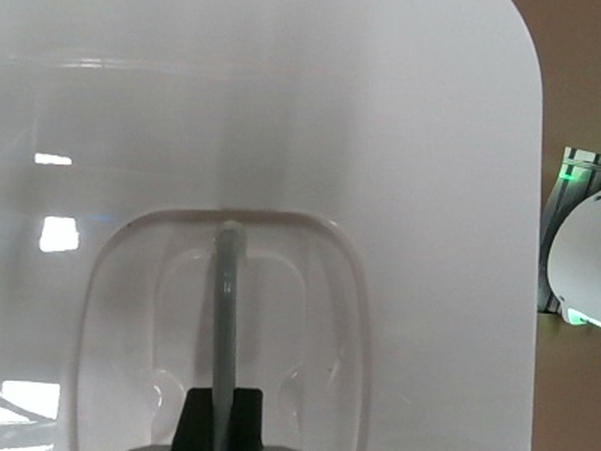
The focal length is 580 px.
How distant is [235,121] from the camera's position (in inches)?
7.20

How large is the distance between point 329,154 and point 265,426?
9.4 cm

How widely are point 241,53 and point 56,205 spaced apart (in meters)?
0.074

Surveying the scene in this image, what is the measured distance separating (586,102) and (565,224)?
0.134m

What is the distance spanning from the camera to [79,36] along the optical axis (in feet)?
0.528

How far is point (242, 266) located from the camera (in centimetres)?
19.2

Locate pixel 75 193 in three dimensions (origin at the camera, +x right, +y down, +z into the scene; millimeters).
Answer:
(-70, -10, 176)

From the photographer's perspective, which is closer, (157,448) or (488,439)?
(157,448)

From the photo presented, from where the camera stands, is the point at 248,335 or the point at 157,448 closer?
the point at 157,448

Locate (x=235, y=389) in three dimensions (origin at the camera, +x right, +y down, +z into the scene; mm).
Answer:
(-18, 44, 157)

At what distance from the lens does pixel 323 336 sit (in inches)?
7.96

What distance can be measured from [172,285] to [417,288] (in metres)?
0.082

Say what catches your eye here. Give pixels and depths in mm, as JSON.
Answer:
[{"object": "handle", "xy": [225, 288], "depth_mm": 171}]

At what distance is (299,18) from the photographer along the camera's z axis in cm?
17.6

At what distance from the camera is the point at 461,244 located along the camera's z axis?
0.653 ft

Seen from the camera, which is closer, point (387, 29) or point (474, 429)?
point (387, 29)

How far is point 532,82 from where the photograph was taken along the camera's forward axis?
0.618ft

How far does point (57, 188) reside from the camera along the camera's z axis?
173 mm
